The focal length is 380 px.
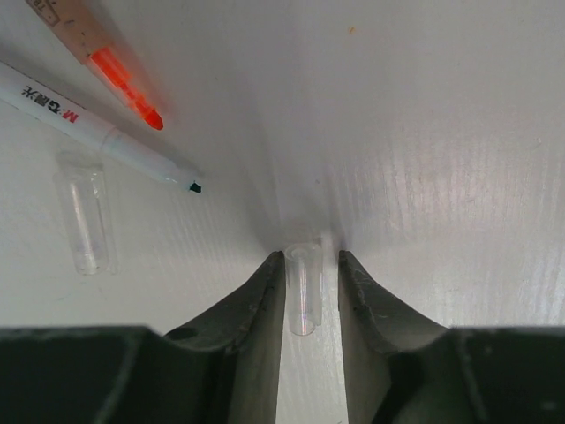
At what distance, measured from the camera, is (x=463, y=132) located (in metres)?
0.120

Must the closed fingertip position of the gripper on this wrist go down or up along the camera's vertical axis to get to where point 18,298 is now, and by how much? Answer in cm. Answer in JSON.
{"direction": "down", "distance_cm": 1.9}

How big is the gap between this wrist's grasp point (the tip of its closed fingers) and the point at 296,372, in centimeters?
7.2

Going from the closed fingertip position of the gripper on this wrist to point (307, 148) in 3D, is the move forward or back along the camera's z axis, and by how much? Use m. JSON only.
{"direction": "back", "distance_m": 0.021}

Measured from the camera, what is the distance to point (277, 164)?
131 mm

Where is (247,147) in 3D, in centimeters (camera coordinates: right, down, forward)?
(-1.1, -2.2, 12.9)

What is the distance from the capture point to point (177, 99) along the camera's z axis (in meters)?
0.123

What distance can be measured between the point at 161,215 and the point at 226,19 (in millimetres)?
73

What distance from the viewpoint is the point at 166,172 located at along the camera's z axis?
0.129 m

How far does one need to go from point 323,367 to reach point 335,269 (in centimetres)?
6.1

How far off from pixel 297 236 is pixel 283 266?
0.52 inches

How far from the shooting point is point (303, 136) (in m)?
0.126

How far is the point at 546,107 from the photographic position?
0.114m

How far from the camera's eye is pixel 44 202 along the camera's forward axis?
14.6 cm

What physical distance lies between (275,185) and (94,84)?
0.211ft

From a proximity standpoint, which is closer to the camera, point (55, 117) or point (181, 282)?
point (55, 117)

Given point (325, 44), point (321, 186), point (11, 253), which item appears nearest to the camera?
point (325, 44)

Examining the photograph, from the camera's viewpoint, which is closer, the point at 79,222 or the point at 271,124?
the point at 271,124

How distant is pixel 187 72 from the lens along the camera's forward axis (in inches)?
4.65

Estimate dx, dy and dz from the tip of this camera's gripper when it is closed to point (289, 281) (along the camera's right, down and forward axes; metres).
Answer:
(-0.009, 0.010, 0.009)

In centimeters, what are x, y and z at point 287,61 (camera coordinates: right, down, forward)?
(0.2, -4.5, 11.4)

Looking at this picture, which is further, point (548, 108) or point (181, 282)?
point (181, 282)

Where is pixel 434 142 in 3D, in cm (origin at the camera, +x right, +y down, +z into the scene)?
(5.1, -2.3, 12.3)

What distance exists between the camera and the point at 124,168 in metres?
0.136

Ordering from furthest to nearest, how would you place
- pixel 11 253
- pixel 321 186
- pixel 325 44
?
1. pixel 11 253
2. pixel 321 186
3. pixel 325 44

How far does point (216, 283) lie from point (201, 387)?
11.1 centimetres
